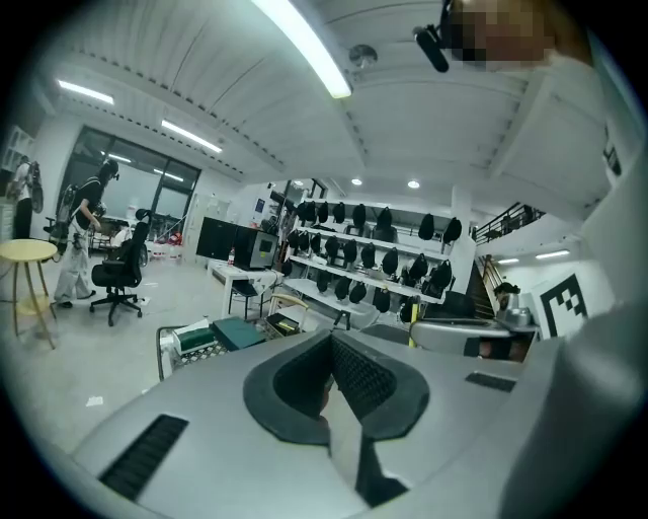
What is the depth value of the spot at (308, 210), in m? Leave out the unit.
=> 1.93
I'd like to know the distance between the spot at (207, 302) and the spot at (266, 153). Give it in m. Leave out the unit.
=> 2.94
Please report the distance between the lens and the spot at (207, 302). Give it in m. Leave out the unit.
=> 1.93
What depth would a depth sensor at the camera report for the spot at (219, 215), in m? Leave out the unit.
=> 3.44
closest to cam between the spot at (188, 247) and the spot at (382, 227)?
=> spot at (382, 227)
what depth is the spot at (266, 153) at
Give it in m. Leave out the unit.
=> 2.61
